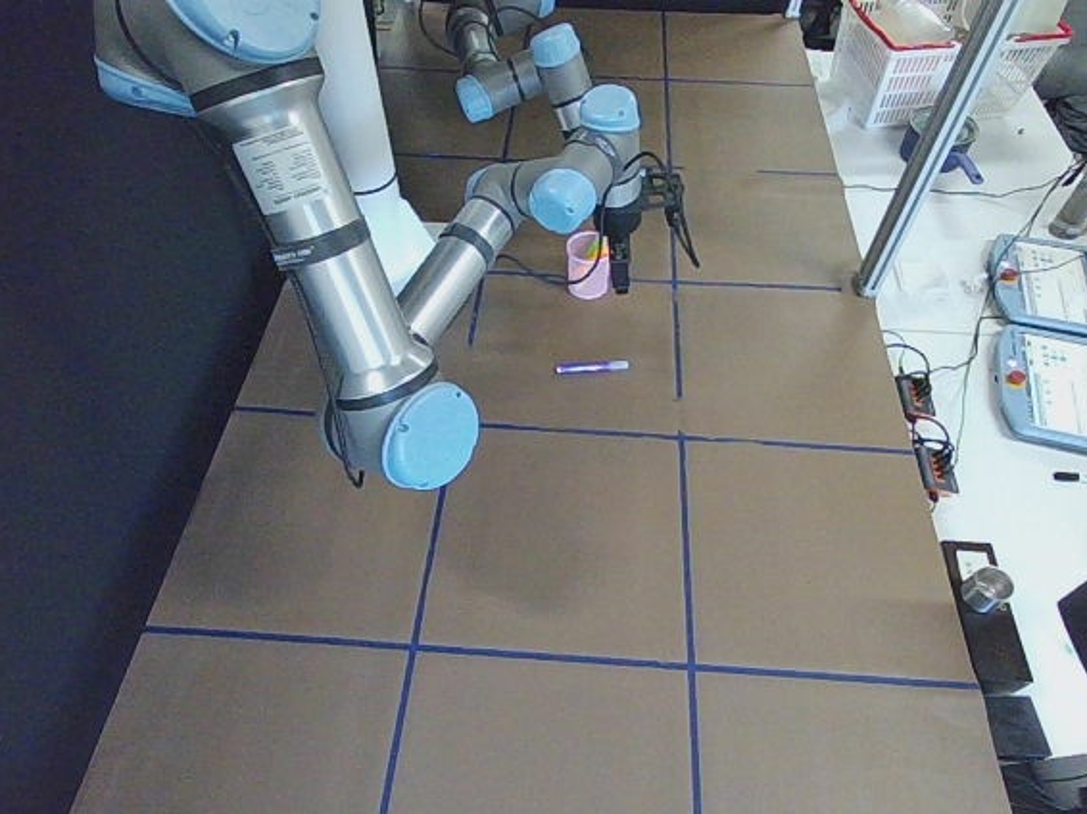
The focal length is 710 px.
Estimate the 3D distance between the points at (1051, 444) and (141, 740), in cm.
160.5
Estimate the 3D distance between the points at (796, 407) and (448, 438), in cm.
76.7
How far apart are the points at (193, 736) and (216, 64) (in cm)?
82.3
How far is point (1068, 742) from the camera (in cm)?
104.7
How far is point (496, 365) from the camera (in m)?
1.332
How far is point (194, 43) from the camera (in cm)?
55.2
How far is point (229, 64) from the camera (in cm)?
56.0
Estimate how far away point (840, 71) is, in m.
2.049
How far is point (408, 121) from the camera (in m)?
1.797
